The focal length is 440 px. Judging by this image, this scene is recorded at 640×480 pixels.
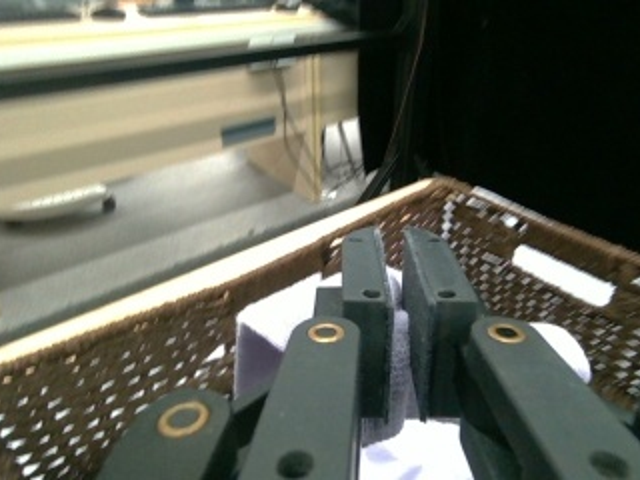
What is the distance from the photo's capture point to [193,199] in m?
1.920

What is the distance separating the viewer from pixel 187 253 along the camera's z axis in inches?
62.50

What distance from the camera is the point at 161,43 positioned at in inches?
47.14

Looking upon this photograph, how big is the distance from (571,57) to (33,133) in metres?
1.484

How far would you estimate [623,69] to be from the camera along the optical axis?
1.056 metres

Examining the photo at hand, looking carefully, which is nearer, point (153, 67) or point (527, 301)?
point (527, 301)

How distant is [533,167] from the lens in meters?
1.366

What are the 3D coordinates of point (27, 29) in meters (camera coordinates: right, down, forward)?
(-0.722, -0.522, 1.112)

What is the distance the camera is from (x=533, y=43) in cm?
125.0

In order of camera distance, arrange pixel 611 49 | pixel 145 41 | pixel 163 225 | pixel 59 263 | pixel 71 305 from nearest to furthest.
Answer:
pixel 611 49
pixel 145 41
pixel 71 305
pixel 59 263
pixel 163 225

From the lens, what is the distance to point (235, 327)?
0.314 m

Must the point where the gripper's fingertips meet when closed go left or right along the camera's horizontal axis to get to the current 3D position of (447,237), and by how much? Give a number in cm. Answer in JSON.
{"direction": "right", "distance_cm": 11.0}

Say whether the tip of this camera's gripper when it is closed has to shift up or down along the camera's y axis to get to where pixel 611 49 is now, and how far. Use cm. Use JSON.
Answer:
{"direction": "up", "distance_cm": 50.2}

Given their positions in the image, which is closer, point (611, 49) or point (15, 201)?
point (611, 49)

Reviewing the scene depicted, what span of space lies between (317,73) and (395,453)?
60.69 inches

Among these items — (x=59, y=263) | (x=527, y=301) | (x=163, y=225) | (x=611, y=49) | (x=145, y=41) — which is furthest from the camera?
(x=163, y=225)

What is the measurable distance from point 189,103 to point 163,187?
0.713 metres

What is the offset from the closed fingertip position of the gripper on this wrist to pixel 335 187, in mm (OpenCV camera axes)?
(53, -242, 1811)

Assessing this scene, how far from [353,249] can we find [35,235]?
1.943 m

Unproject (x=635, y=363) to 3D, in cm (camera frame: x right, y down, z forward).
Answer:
(24.0, 9.4, 31.4)

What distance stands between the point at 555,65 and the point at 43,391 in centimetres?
140.5

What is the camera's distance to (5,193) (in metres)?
1.228

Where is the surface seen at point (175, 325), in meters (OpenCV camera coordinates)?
(-0.093, 0.055, 0.285)

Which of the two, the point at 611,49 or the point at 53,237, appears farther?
the point at 53,237

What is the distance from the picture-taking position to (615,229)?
118.4 cm

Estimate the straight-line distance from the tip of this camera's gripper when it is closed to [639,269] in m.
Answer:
0.275

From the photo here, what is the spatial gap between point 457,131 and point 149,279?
1204mm
